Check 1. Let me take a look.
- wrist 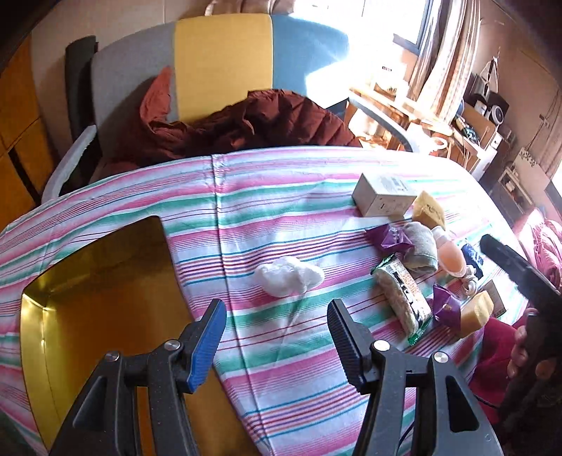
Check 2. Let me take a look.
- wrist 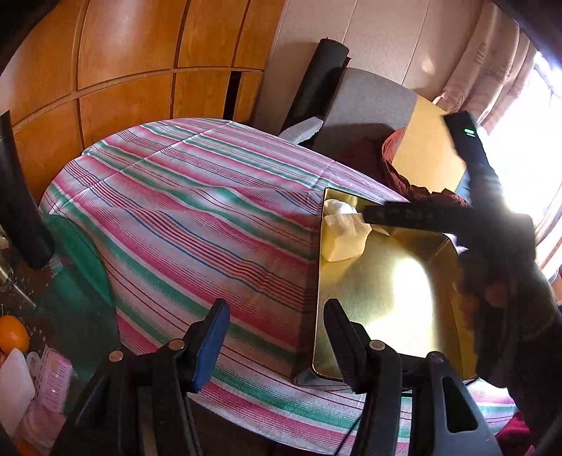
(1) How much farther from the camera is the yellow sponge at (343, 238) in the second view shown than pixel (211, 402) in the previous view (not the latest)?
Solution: 0.092 metres
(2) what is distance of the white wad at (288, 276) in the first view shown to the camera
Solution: 0.208 metres
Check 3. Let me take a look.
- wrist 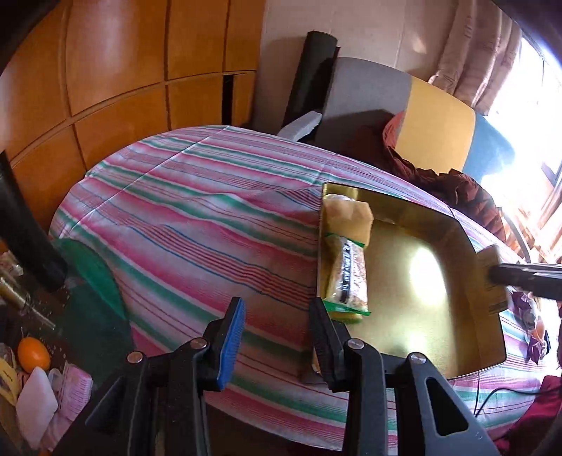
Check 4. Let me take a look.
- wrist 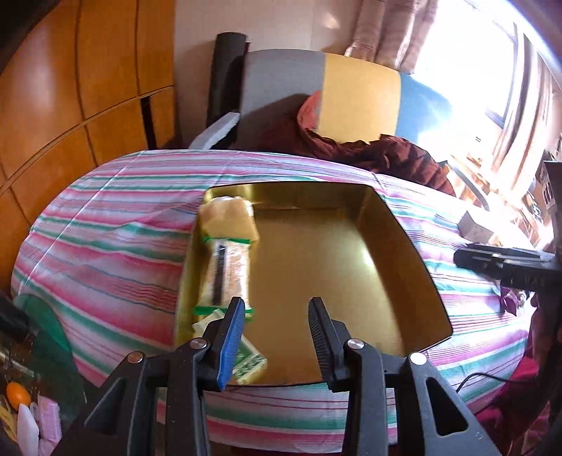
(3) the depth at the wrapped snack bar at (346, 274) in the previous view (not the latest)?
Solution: 0.225 metres
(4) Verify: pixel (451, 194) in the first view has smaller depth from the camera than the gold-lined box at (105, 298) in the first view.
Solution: No
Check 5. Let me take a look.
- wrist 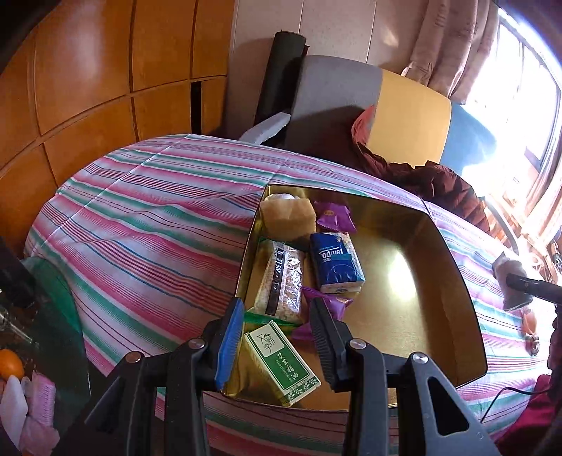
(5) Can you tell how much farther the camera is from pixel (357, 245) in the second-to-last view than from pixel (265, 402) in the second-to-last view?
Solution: 0.146 metres
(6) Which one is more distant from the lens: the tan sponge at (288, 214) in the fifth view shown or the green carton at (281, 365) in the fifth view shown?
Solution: The tan sponge
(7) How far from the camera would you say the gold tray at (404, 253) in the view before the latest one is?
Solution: 0.259 metres
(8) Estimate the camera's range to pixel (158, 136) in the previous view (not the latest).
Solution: 0.947 metres
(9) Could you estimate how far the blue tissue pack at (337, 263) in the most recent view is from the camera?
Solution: 0.235 metres
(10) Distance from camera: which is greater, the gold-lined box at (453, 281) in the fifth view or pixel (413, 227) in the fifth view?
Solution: Pixel (413, 227) in the fifth view
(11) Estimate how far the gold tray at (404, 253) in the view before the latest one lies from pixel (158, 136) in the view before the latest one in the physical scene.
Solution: 1.226 metres
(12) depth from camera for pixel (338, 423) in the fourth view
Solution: 0.150 metres
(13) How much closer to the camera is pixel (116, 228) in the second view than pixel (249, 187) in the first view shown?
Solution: 0.090 metres
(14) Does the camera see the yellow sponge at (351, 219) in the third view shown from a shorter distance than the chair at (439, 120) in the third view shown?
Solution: Yes
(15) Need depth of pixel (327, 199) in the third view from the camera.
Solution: 0.270 metres
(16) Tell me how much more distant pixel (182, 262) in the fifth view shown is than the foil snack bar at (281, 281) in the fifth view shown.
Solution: 0.038 metres
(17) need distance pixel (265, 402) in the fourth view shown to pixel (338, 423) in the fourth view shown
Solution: 0.077 metres
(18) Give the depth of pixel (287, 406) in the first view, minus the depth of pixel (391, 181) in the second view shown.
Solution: -0.510 metres
